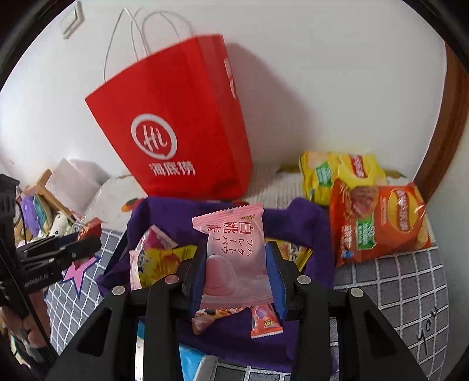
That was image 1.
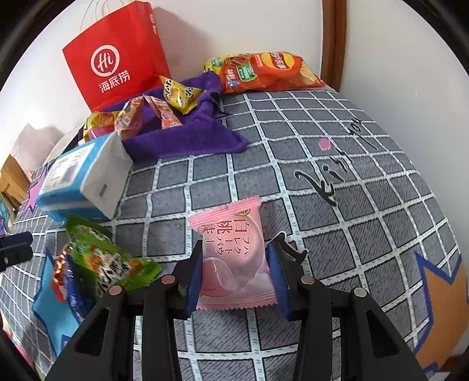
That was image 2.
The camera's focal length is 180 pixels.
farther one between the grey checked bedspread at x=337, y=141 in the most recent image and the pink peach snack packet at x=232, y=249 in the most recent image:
the grey checked bedspread
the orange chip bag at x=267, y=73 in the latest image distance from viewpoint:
265 millimeters
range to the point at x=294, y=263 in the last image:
93 millimeters
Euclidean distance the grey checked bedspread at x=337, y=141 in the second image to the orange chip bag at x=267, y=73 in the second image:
186 millimeters
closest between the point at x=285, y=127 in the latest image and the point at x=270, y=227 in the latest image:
the point at x=270, y=227 in the latest image
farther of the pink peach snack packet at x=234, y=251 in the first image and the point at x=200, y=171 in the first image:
the point at x=200, y=171 in the first image
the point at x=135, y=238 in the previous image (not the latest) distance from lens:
290 millimeters
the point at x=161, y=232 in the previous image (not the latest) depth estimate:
297 millimeters
